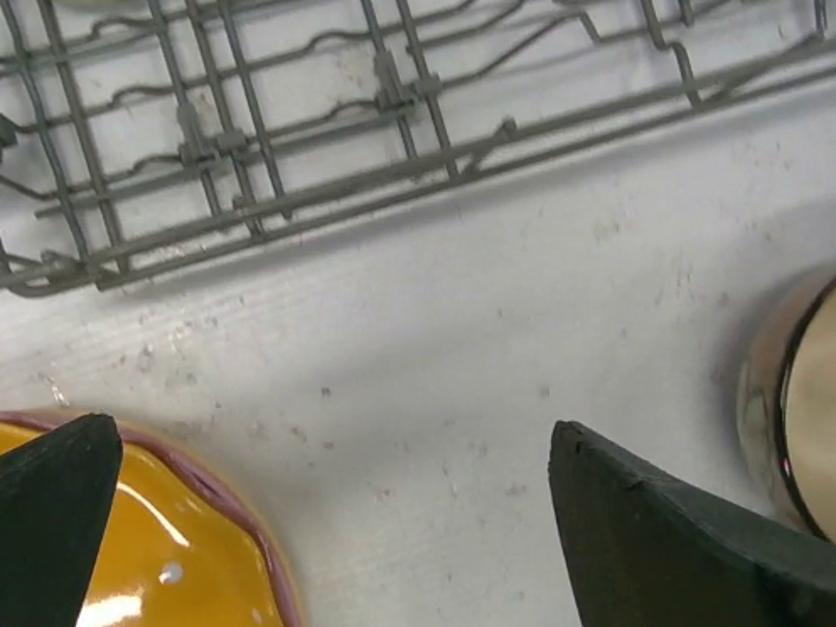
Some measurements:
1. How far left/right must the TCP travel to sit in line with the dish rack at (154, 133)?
Best guess: 3.2 in to the left.
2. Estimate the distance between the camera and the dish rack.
Estimated at 11.8 in.
